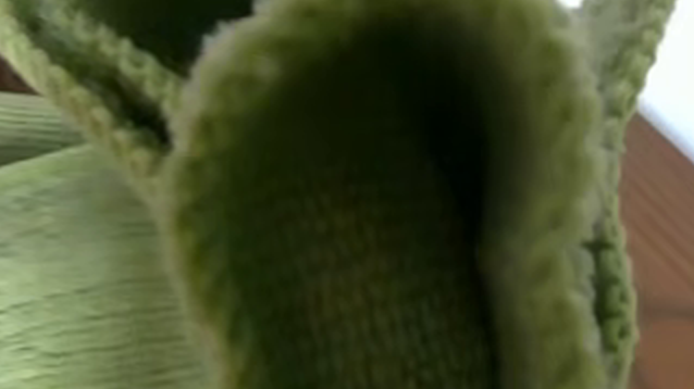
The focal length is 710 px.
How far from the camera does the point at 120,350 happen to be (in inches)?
7.18

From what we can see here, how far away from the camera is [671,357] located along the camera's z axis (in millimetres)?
345

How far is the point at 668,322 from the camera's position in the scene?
1.135 feet

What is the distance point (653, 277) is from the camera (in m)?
0.343

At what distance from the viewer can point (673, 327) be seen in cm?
34.7
